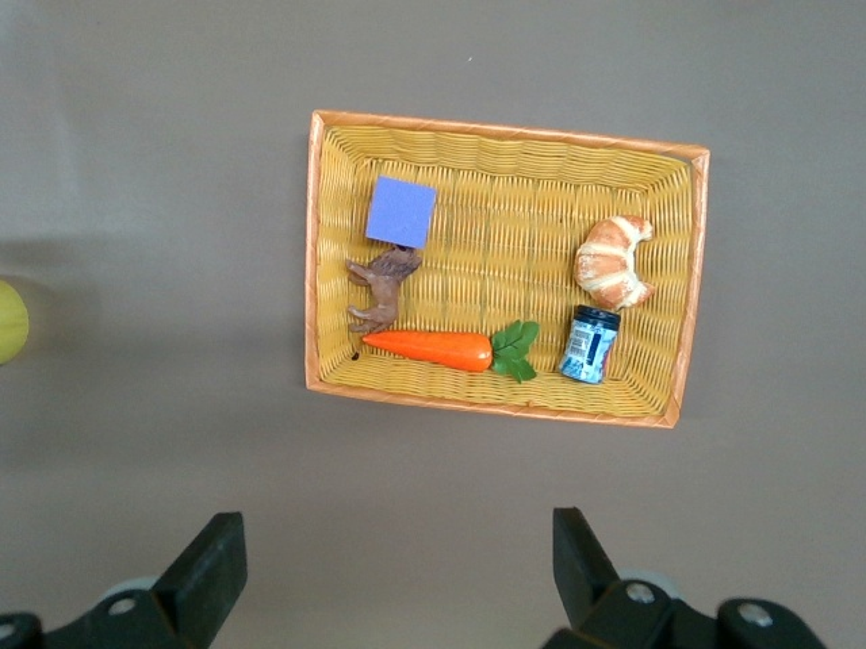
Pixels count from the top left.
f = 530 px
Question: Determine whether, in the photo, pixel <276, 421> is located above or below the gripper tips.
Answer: Above

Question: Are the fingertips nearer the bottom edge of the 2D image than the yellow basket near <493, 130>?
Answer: Yes

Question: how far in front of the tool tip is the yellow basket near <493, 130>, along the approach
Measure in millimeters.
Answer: Approx. 362 mm

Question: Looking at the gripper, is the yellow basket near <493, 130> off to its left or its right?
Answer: Right

